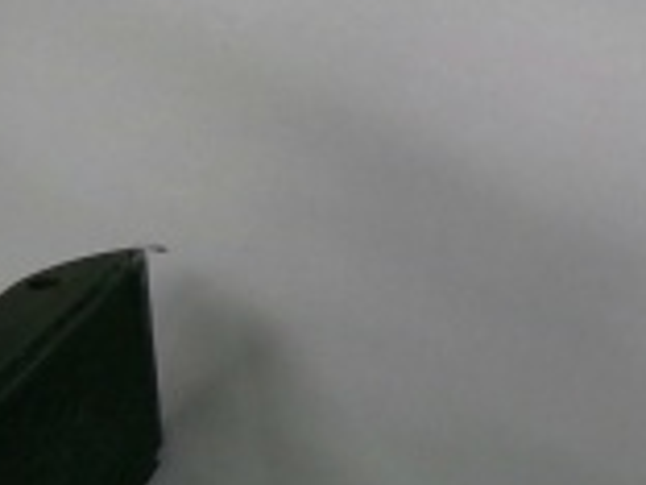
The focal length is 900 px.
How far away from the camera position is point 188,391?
115 mm

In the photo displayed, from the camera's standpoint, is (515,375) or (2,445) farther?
(515,375)

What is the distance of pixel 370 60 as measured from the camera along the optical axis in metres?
0.133

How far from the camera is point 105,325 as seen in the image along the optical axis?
0.082 meters

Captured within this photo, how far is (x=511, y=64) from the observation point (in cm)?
12.9

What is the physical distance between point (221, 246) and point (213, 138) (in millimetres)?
17

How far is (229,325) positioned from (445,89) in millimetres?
45

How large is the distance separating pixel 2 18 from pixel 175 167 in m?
0.040

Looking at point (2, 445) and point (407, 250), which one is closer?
point (2, 445)

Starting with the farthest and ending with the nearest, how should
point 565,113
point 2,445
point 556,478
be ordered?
point 565,113
point 556,478
point 2,445

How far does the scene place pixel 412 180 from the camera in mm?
123

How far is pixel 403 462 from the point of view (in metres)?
0.107

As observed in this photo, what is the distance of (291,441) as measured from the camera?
0.110 m

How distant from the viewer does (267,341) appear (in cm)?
11.6

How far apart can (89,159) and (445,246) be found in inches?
2.03

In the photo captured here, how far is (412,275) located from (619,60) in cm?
4.5

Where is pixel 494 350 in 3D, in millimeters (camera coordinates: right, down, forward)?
(22, 13, 111)

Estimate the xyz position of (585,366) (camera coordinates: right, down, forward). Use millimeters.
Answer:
(33, 15, 108)

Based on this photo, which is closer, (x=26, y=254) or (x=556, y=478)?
(x=556, y=478)

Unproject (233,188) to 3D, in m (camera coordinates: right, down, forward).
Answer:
(-0.012, -0.007, 0.126)

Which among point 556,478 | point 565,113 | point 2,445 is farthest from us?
point 565,113

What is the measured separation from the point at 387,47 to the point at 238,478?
0.064 meters

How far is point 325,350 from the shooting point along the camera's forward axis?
4.50 inches
